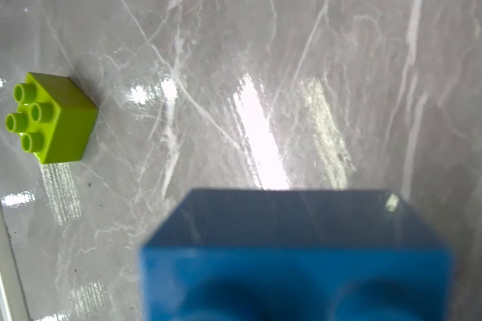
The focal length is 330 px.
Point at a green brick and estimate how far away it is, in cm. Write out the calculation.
Location: (53, 119)
Endpoints: (37, 157), (63, 76)
Apparent size = sqrt((63 - 37)^2 + (157 - 76)^2) = 85 px
Actual size: about 4.1 cm
Depth = focal length * actual size / apparent size = 330 * 4.1 / 85 = 15.9 cm
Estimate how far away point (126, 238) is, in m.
0.17
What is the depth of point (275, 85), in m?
0.12
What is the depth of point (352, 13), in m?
0.11
